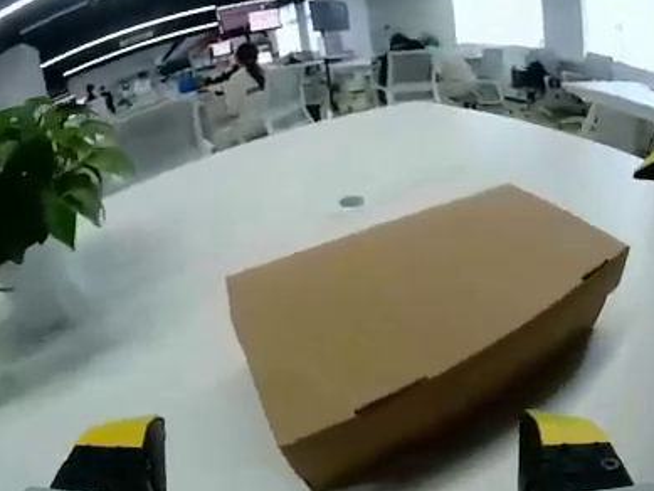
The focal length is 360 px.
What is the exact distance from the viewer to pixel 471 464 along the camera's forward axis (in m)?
0.20

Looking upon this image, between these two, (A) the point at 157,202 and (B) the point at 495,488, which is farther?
(A) the point at 157,202

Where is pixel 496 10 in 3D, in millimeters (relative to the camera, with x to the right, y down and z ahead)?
(2569, -3674, 4173)

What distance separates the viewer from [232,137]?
2.61 m

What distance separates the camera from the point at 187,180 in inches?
31.99

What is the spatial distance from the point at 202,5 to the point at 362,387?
721.8 cm

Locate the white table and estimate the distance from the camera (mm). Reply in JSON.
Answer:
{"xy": [170, 364], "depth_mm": 321}

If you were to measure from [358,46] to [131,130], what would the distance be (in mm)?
5743

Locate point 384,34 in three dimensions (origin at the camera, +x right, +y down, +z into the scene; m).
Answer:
(1.093, -4.188, 6.115)

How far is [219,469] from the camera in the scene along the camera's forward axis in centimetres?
22.1

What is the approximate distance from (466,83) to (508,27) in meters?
2.59

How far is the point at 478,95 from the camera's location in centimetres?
301.5

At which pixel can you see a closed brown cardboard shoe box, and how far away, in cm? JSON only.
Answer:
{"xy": [431, 316], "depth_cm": 20.2}

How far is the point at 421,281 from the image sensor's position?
0.23 meters

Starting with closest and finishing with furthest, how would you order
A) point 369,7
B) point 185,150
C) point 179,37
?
point 185,150 → point 179,37 → point 369,7

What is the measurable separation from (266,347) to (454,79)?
344.5 centimetres

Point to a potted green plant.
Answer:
[10, 212]

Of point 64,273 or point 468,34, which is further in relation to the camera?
point 468,34

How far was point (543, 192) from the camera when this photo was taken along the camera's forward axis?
0.51m

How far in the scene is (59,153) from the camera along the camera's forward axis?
357mm
